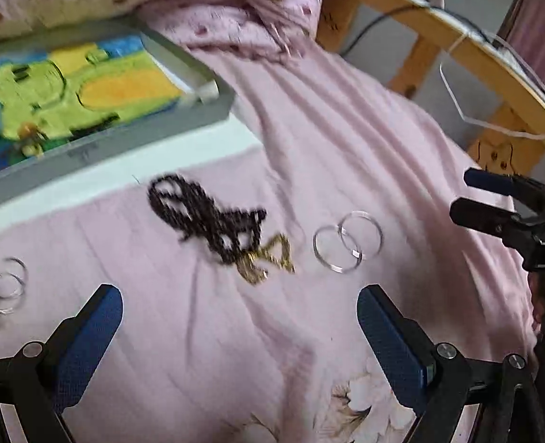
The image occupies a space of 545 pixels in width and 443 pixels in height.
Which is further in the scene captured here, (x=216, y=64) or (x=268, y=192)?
(x=216, y=64)

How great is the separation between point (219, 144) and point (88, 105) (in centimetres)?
14.0

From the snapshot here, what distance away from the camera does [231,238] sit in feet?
0.675

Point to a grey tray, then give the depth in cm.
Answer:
[68, 165], 17.4 cm

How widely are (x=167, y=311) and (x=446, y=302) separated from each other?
0.239 meters

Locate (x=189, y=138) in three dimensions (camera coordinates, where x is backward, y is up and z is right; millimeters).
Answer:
(-259, 77, -77)

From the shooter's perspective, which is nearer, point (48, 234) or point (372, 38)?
point (48, 234)

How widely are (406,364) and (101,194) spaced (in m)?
0.210

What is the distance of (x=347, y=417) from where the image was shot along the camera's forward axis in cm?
15.0

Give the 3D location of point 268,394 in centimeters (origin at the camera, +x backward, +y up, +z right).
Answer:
(-14.9, -10.0, 0.0)

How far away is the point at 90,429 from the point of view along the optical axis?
0.325ft

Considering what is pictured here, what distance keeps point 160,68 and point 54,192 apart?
227 millimetres

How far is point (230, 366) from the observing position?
15.3cm

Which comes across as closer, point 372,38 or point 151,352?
point 151,352

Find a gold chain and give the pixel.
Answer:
(271, 257)

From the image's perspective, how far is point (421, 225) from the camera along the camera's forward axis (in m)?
0.282

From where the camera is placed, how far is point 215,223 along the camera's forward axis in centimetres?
20.4

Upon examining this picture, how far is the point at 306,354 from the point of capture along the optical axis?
172 mm

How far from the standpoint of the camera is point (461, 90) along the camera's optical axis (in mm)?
393

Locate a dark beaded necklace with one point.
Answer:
(207, 218)
